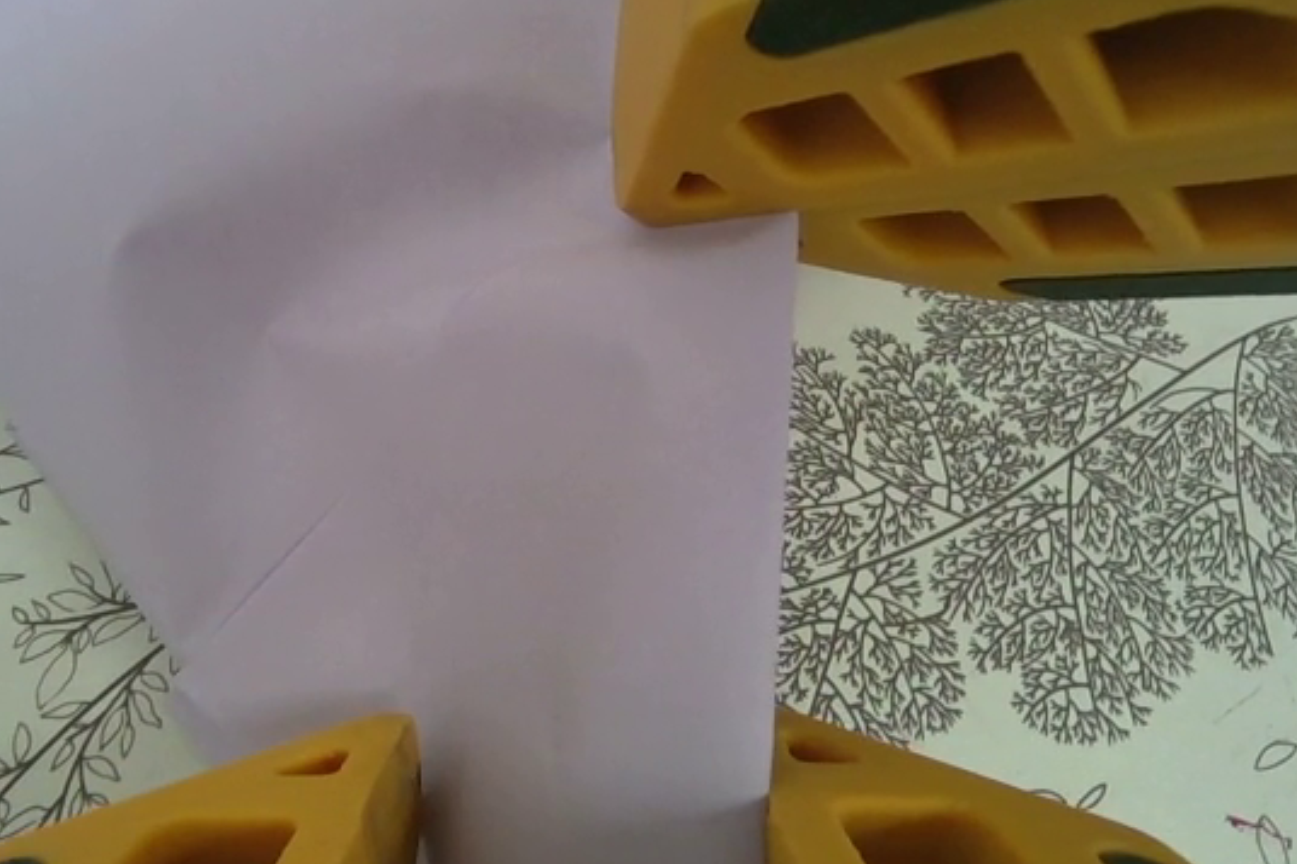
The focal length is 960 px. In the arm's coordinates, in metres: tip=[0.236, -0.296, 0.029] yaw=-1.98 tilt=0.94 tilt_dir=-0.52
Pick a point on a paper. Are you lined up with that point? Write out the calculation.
Paper: at (485, 395)
Going straight down, the gripper lands at: (565, 757)
Offset right in the image ≈ -0.009 m
Offset up in the image ≈ 0.033 m
Image right, in the arm's axes = (cos(yaw), sin(yaw)) = (cos(-1.98), sin(-1.98)) = (-0.398, -0.917)
Image up, in the arm's axes = (-sin(yaw), cos(yaw)) = (0.917, -0.398)
Move = offset right × image right + offset up × image up = -0.009 × (-0.398, -0.917) + 0.033 × (0.917, -0.398) = (0.034, -0.005) m
Goal = tip + move = (0.236, -0.296) + (0.034, -0.005) = (0.270, -0.301) m
Length of the move = √(0.034² + (-0.005)²) = 0.034 m
Lined up (within 0.02 m)? 0.034 ≥ 0.02, so no
